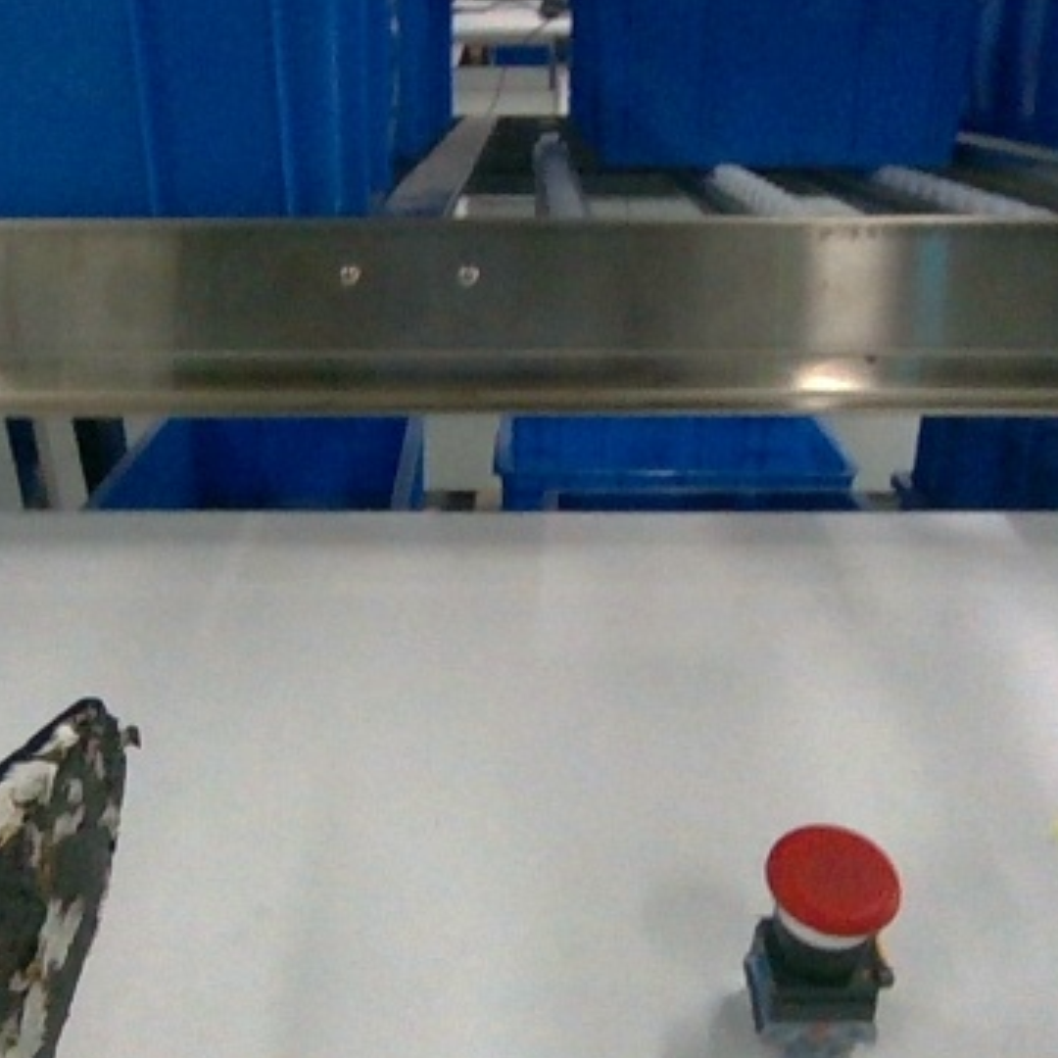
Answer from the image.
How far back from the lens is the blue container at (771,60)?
100.4 centimetres
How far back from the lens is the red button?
34.0 centimetres
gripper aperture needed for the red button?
3.7 centimetres
